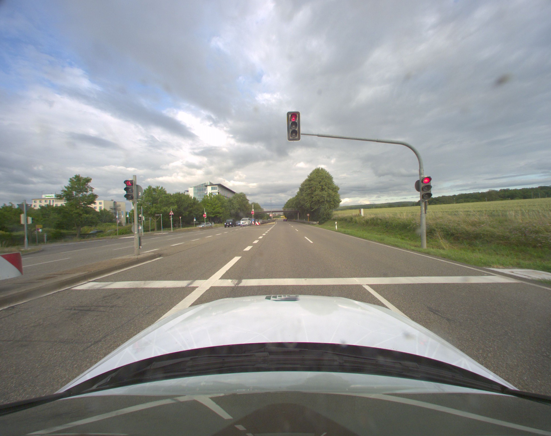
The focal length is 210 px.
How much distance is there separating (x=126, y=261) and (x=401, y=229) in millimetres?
18771

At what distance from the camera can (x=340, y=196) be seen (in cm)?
4694

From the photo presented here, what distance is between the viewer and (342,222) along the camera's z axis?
3513 centimetres

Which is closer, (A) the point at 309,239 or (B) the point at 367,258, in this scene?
(B) the point at 367,258

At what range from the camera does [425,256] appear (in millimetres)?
7783

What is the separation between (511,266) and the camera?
6296 mm

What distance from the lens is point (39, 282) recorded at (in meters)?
4.92

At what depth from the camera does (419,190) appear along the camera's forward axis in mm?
10337

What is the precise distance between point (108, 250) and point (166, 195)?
1568 inches

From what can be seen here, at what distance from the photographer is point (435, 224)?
525 inches

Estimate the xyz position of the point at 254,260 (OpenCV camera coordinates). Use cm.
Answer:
(-91, 159, 760)

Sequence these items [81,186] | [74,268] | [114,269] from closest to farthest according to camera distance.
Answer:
[114,269] → [74,268] → [81,186]

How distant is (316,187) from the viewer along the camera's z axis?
47.0m

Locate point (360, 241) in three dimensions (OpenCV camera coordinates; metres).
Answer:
(5.13, 1.53, 13.00)

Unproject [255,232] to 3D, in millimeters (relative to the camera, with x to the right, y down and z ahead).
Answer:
(-2778, 1749, 23682)

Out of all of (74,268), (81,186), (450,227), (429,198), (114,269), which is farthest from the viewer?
(81,186)

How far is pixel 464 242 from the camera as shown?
11059 mm

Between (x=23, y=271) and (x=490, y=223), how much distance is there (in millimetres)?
17704

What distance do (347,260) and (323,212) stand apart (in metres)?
40.0

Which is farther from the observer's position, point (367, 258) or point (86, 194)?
point (86, 194)

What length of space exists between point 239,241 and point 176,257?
5928 millimetres

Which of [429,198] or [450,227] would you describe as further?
[450,227]

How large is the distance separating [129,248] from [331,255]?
12.9 metres
